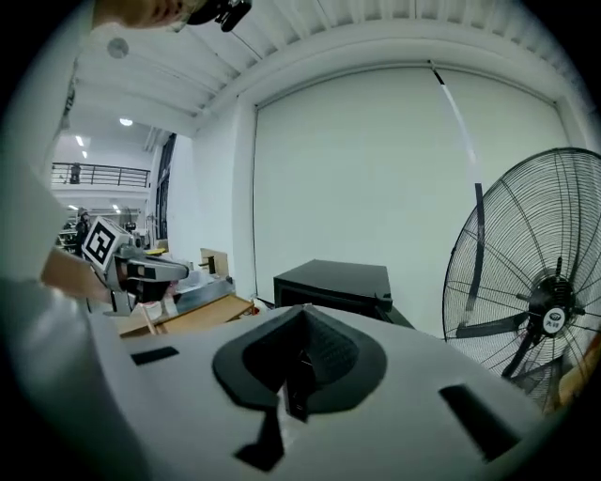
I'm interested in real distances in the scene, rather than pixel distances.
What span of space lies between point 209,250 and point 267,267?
0.673 metres

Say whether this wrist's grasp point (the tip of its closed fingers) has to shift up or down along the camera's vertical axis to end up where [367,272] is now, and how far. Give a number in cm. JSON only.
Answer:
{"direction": "down", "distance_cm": 9.9}

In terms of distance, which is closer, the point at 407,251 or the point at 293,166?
the point at 407,251

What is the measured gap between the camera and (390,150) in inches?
28.99

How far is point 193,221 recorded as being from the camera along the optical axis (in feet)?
5.078

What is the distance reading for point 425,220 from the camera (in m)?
0.676

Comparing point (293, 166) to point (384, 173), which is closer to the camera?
point (384, 173)

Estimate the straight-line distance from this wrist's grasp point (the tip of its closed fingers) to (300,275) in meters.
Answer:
0.432

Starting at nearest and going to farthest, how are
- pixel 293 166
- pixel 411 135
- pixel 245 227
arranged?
pixel 411 135 → pixel 293 166 → pixel 245 227

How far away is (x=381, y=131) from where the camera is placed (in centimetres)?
74.3

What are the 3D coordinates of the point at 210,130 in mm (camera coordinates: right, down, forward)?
(-1128, -1344, 1356)

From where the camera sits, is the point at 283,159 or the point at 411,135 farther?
the point at 283,159

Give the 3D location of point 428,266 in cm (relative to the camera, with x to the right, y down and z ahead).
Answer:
(77.8, 18.0, 67.7)

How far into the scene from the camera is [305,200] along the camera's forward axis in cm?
104.7

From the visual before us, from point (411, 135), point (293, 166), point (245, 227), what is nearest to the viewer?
point (411, 135)

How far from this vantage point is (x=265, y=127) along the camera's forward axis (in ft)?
3.938

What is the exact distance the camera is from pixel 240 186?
1215 millimetres

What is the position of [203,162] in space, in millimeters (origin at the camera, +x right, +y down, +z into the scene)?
(-1183, -911, 1412)

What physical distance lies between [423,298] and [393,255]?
14.08 inches

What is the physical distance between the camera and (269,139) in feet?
3.862

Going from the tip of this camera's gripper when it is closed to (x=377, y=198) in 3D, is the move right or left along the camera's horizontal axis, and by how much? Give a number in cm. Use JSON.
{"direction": "right", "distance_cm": 49.2}

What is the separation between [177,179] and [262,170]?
1.958m

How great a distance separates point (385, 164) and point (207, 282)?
1594 millimetres

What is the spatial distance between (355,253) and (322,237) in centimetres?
25.3

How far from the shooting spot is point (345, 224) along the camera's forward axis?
919 millimetres

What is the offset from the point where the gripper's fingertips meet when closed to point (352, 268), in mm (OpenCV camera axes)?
(251, 94, 524)

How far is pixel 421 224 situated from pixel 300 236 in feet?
2.686
